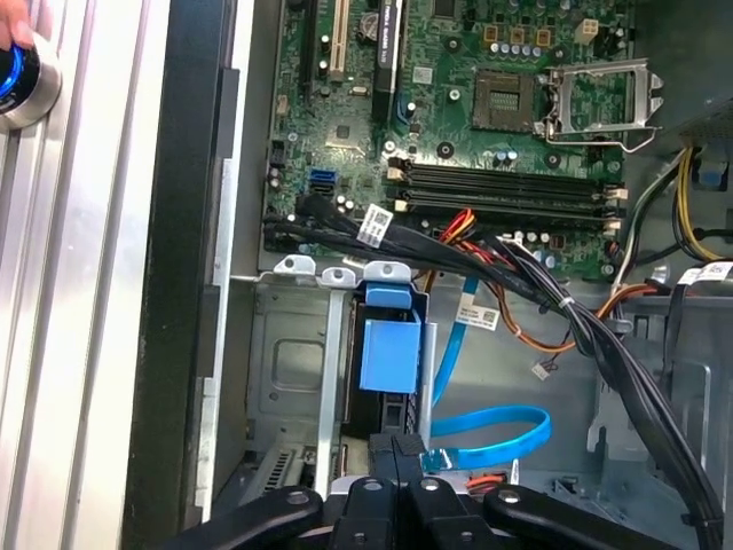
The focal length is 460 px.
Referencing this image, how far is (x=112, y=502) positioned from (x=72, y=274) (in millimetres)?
167

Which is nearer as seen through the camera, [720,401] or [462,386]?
[720,401]

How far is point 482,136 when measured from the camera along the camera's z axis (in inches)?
12.33

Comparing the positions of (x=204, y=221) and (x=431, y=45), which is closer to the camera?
(x=204, y=221)

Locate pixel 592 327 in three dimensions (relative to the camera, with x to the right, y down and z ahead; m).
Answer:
(0.125, 0.026, 0.247)

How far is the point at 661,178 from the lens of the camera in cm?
30.5

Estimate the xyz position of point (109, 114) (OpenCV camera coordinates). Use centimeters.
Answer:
(-18.7, -12.2, 33.0)

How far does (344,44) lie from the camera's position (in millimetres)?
301

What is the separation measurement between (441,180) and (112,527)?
0.34m

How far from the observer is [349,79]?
31.2 cm

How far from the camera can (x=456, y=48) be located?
1.031ft

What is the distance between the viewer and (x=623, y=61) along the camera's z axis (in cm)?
29.7

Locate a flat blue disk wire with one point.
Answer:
[490, 456]

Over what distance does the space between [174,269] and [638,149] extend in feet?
1.03

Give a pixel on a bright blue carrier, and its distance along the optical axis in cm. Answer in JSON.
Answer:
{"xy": [389, 356], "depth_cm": 16.9}

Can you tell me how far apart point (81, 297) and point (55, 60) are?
0.17m

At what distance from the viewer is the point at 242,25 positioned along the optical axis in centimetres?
15.9

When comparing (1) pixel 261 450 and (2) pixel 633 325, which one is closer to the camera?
(2) pixel 633 325

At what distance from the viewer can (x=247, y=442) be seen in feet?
1.04

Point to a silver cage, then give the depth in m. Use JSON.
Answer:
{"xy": [292, 367], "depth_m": 0.322}
